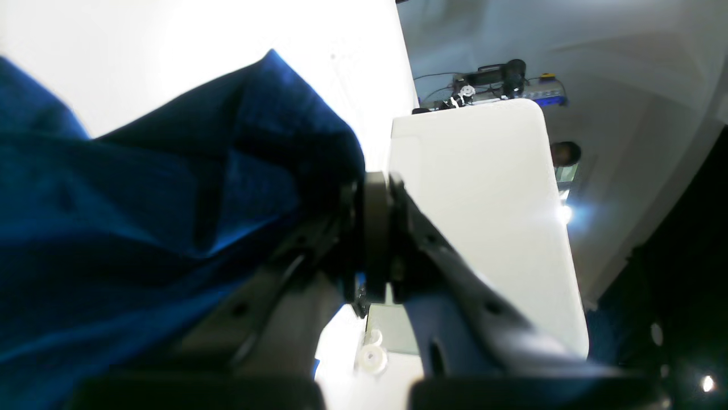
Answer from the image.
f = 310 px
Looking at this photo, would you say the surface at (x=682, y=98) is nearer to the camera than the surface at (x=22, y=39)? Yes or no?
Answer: no
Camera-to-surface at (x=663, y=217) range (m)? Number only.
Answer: 3.14
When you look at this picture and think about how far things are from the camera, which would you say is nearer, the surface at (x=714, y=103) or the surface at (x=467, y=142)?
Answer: surface at (x=467, y=142)
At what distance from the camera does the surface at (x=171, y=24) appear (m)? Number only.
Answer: 0.30
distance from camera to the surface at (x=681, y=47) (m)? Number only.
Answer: 2.14
